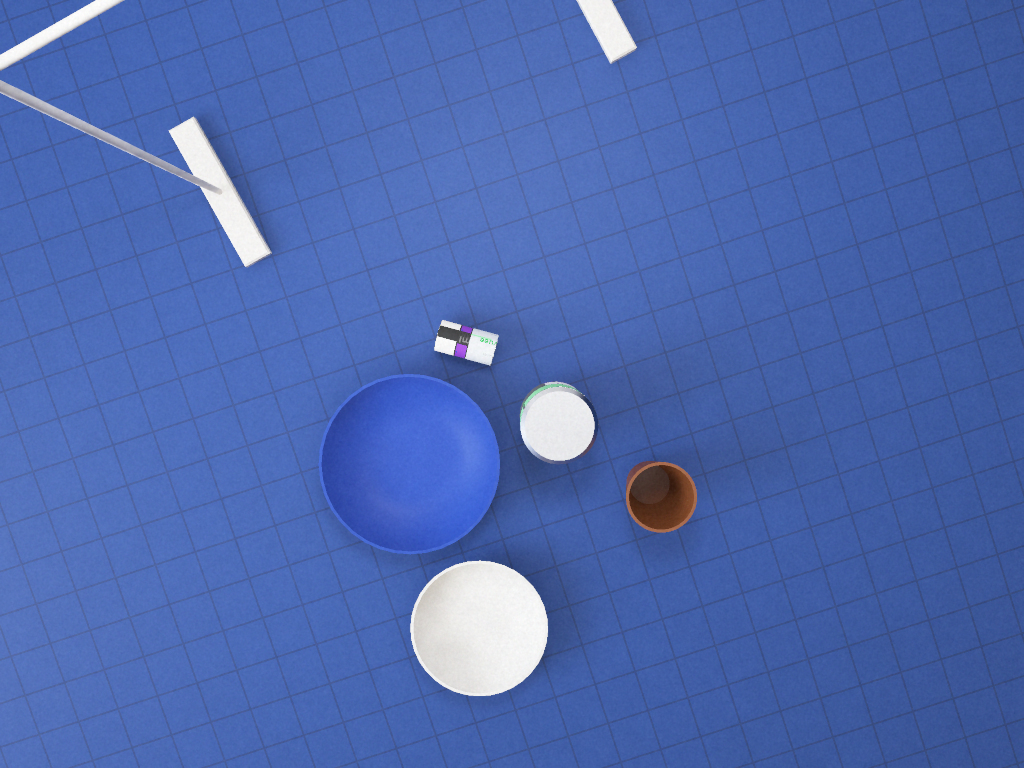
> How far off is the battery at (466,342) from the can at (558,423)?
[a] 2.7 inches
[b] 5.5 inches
[b] 5.5 inches
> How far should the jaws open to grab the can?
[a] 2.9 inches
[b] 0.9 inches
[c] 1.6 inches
[a] 2.9 inches
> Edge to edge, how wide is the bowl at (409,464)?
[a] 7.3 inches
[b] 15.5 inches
[a] 7.3 inches
